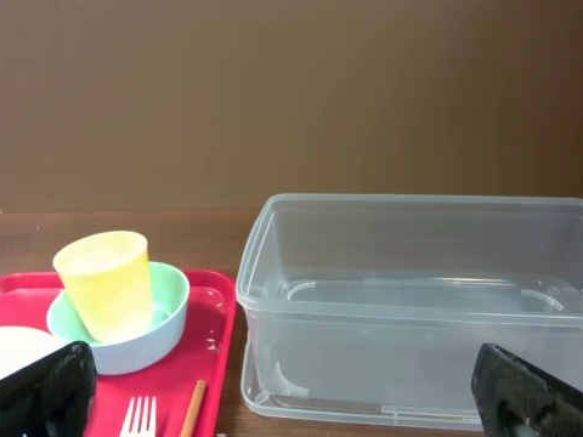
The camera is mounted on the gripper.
Comparing the spot at pixel <92, 33> and the fork at <140, 418>, the smaller distance from the camera belongs to the fork at <140, 418>.
Between the spot at pixel <190, 276> and the cup at <107, 279>, the greater distance from the camera belongs to the spot at pixel <190, 276>.
The spot at pixel <40, 55> is at a depth of 53.4 centimeters.
In camera coordinates, the spot at pixel <143, 23> has a depth of 51.7 centimeters.
The straight-line distance between the spot at pixel <309, 265> and the spot at pixel <40, 55> is 47.0 centimeters.
The scene depth at the spot at pixel <255, 149> is 59.3 centimeters.
